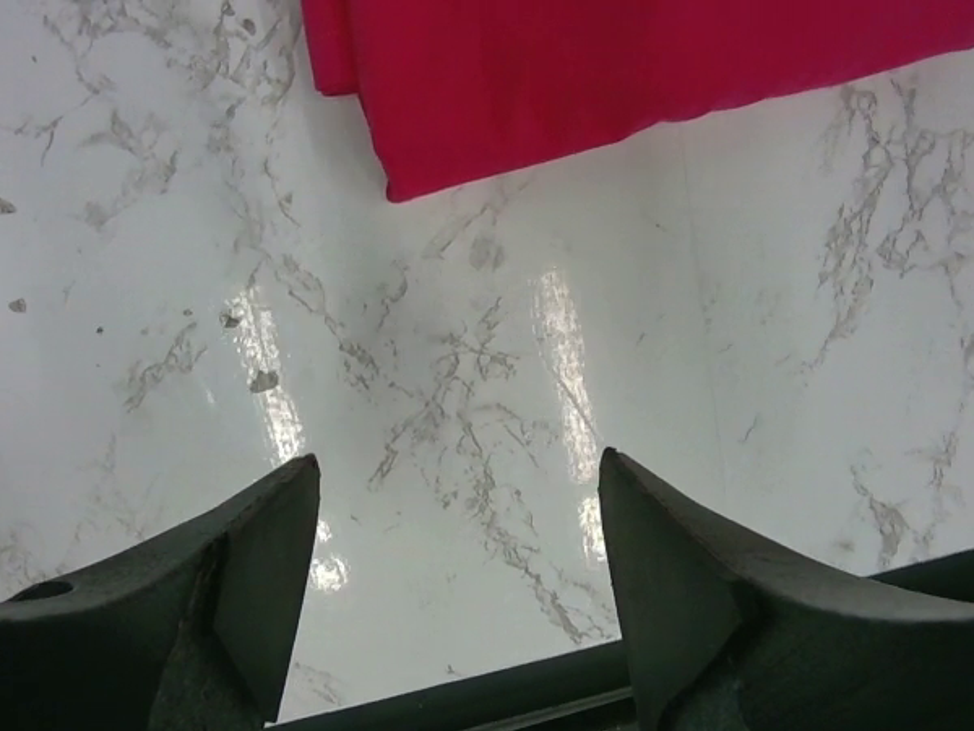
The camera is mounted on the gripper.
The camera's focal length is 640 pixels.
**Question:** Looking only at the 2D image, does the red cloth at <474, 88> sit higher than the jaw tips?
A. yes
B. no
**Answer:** A.

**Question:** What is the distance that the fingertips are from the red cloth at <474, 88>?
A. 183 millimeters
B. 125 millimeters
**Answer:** B.

